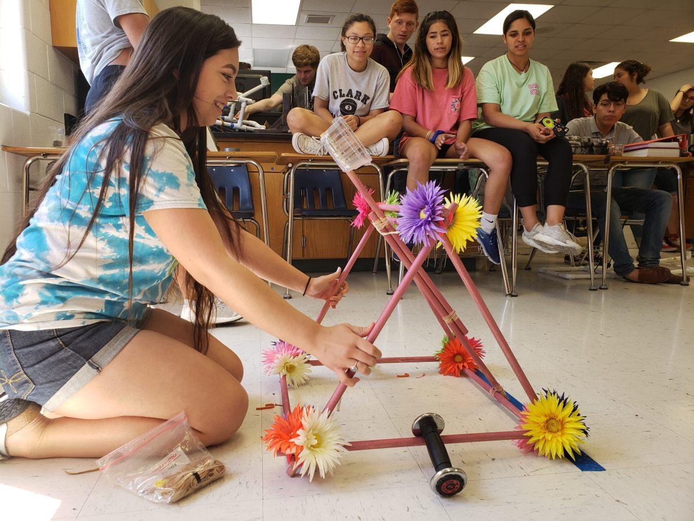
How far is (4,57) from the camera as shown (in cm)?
275

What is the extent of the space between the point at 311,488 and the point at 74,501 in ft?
1.30

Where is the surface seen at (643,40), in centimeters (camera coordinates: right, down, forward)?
(453, -336, 790)

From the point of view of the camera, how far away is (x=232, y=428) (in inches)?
41.3

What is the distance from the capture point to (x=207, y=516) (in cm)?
83

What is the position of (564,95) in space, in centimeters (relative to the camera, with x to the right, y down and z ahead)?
(166, -126, 393)

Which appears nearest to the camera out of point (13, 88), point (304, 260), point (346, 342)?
point (346, 342)

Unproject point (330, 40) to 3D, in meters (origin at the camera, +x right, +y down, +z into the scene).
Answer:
(-0.25, -3.37, 7.90)

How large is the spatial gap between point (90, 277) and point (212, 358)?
42 cm

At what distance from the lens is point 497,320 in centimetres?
214

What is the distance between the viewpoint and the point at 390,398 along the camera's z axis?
1.32 meters

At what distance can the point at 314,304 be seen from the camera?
2469mm

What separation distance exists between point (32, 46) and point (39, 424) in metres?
2.65

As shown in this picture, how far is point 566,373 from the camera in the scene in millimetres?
1505

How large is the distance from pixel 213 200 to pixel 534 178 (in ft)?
6.17

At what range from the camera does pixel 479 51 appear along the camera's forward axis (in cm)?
841

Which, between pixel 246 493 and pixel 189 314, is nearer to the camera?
pixel 246 493

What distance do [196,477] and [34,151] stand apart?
2.16 metres

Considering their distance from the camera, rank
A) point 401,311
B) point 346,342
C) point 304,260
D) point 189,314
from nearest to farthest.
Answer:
point 346,342 → point 189,314 → point 401,311 → point 304,260

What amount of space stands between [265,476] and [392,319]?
4.18 feet

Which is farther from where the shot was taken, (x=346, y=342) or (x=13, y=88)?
(x=13, y=88)

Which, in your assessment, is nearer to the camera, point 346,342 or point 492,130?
point 346,342

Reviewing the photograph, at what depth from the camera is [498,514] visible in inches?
32.6
